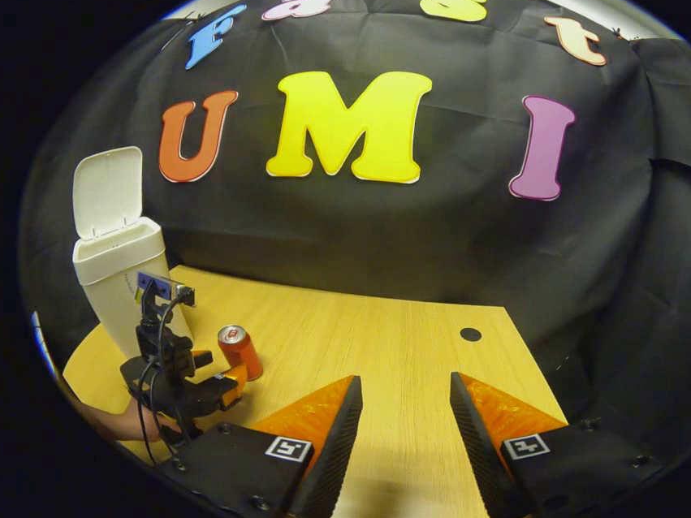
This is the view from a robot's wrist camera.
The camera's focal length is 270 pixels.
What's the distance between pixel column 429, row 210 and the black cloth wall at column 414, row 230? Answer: 6.1 cm
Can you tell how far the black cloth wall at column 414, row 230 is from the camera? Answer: 55.4 cm
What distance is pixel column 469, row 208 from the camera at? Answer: 49.8 cm
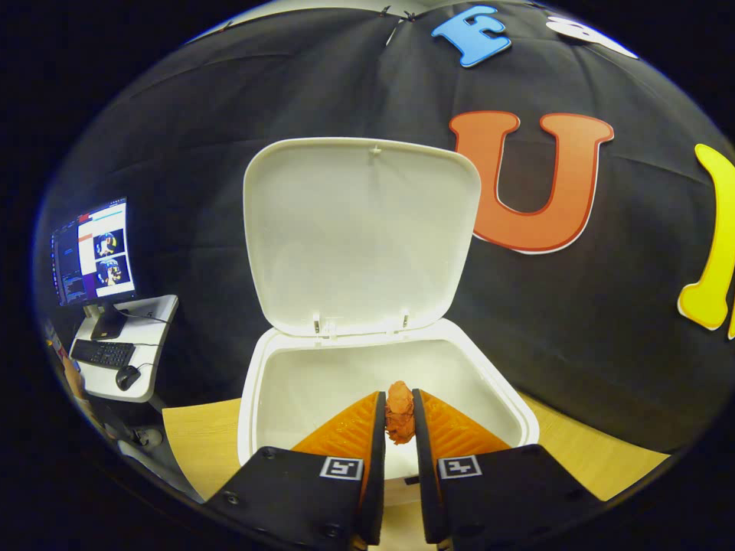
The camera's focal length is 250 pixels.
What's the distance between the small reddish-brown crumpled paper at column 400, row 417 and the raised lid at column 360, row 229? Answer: 16.2 cm
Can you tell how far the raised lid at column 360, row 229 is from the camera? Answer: 20.4 cm
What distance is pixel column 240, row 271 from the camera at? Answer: 77.6 cm
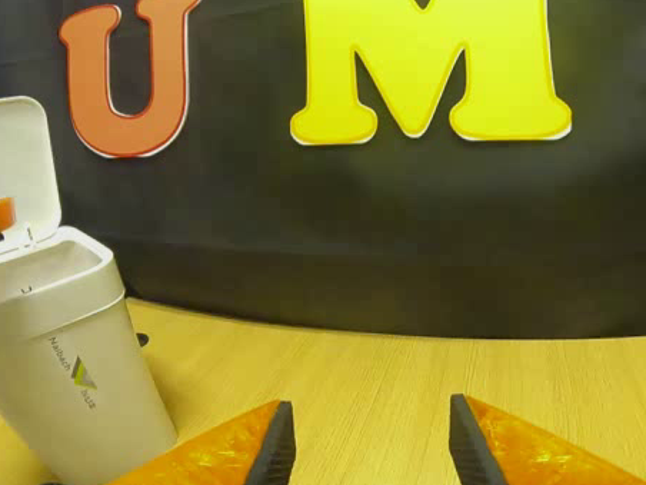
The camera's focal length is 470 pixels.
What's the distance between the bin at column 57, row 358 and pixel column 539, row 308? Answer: 60.0 cm
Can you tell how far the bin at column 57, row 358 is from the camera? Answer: 36.4 cm
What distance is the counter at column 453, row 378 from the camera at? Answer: 59.6 cm
